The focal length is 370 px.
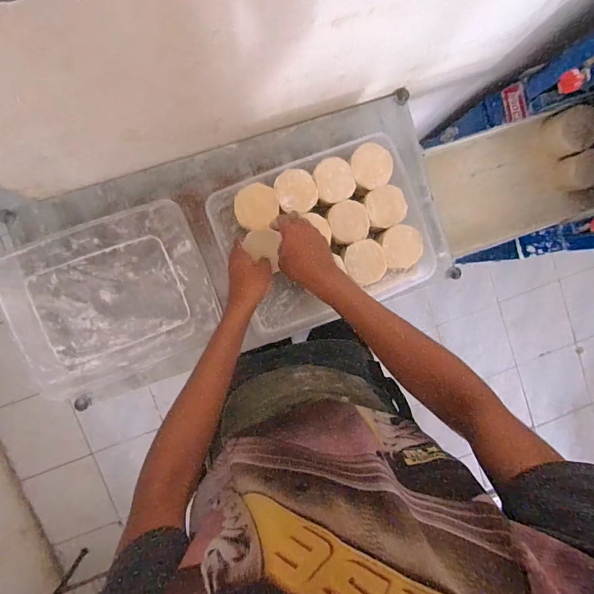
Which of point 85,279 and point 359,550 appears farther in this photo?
point 85,279

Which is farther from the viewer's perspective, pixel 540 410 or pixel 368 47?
pixel 540 410

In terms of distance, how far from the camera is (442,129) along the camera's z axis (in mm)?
1049

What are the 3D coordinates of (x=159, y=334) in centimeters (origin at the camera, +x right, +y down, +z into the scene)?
(-25.9, 7.1, 69.4)

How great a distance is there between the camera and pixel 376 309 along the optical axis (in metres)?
0.497

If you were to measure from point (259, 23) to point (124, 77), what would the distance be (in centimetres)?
16.7

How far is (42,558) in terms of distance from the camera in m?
1.330

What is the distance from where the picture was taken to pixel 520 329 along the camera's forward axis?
62.58 inches

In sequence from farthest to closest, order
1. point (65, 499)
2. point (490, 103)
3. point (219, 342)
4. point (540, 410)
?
point (540, 410)
point (65, 499)
point (490, 103)
point (219, 342)

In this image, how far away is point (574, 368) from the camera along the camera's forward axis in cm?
159.4

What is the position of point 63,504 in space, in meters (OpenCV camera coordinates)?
(-0.912, 0.809, 1.415)

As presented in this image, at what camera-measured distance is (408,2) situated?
1.645 ft

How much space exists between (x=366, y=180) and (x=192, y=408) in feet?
1.633

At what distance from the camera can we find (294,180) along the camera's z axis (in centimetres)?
67.1

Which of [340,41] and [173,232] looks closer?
[340,41]

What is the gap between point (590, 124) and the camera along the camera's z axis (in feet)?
2.533

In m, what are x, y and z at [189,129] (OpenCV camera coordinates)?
(-0.175, -0.272, 0.610)

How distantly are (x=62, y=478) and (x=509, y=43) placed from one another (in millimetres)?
1918

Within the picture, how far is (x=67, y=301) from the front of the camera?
0.661 m

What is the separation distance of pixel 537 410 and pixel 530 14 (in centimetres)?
157.8

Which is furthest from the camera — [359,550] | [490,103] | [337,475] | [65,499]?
[65,499]

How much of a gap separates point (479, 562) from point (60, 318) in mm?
706

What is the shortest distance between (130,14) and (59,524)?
1740 mm
